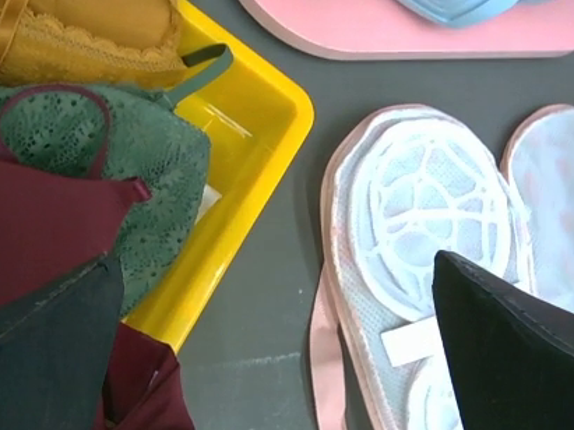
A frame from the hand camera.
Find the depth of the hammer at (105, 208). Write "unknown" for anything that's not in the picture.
unknown

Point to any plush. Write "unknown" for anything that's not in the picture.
unknown

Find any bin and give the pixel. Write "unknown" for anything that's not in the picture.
(264, 119)

